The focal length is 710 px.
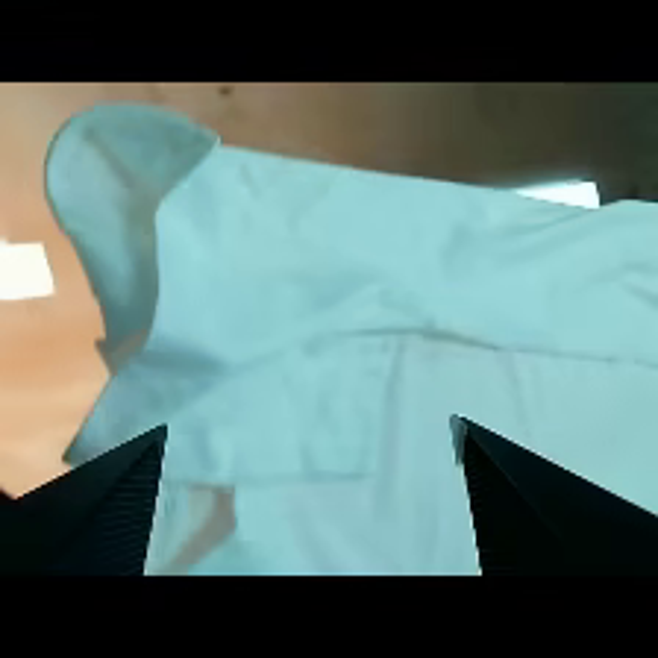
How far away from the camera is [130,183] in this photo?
0.338 metres

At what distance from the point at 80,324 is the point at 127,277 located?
0.103 feet

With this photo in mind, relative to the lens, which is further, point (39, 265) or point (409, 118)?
point (409, 118)

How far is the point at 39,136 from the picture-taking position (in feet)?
1.054

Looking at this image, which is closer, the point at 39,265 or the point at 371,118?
the point at 39,265

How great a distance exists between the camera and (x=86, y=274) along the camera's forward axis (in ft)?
1.081

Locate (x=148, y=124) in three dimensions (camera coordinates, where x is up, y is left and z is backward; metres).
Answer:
(0.105, 0.077, -0.344)

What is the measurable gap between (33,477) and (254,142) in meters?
0.206

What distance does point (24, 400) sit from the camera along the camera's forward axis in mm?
309

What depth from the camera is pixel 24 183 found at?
0.316 meters

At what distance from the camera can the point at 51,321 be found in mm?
317

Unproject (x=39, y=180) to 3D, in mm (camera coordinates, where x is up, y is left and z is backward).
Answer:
(72, 121, -319)

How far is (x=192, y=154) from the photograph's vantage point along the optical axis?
14.04 inches

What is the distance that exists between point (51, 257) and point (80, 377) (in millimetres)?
56

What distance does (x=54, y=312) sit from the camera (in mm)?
318

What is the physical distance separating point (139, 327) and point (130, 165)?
0.078 metres

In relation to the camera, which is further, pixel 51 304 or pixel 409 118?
pixel 409 118

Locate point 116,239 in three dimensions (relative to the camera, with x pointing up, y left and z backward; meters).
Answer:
(0.048, 0.090, -0.333)

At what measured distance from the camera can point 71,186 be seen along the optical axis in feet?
1.063

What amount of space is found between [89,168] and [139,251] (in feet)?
0.144

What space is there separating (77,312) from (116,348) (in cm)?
2.4
